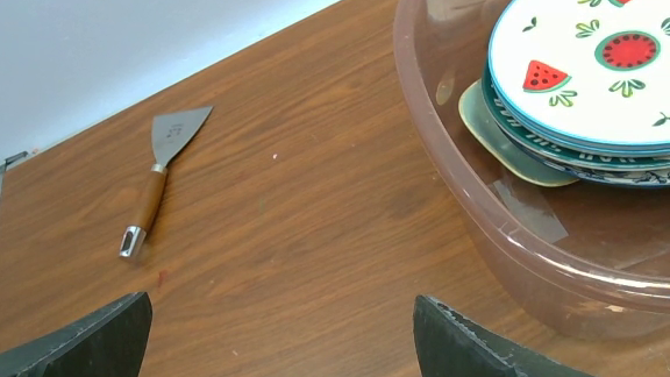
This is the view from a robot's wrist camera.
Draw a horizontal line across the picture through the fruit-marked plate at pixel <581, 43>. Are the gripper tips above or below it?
The gripper tips appear below the fruit-marked plate at pixel <581, 43> in the picture.
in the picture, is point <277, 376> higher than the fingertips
No.
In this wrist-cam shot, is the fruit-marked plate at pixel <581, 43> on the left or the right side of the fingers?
Going by the photo, right.
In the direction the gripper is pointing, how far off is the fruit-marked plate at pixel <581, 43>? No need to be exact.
About 0.27 metres along the axis.
